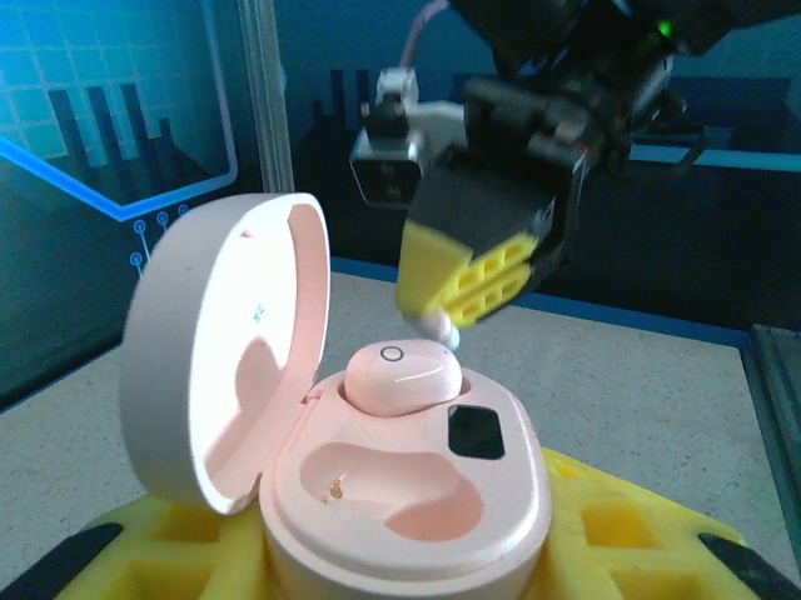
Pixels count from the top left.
Looking at a see-through print of this image from behind, is the lid to the right or left of the seated earbud located at <409, 375>? Format: JSON
Answer:
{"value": "right"}
Suppose the seated earbud located at <409, 375> is pushed on its right side, camera view. Does it slide toward the lid? Format: JSON
Answer:
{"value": "yes"}
